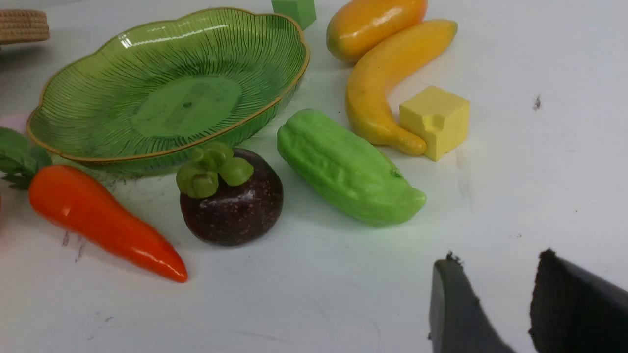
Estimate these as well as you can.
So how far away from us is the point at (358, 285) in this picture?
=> Approximately 257 mm.
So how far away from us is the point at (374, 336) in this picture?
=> Approximately 233 mm.
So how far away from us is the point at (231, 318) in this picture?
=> Approximately 255 mm.
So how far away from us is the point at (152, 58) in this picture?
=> Approximately 474 mm.
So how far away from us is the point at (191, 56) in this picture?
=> Approximately 476 mm.
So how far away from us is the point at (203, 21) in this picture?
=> Approximately 478 mm.
